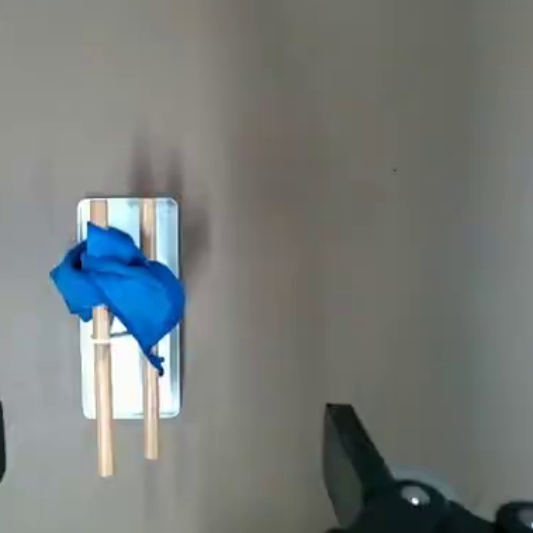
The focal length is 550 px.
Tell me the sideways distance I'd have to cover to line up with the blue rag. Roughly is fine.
left: 71 mm
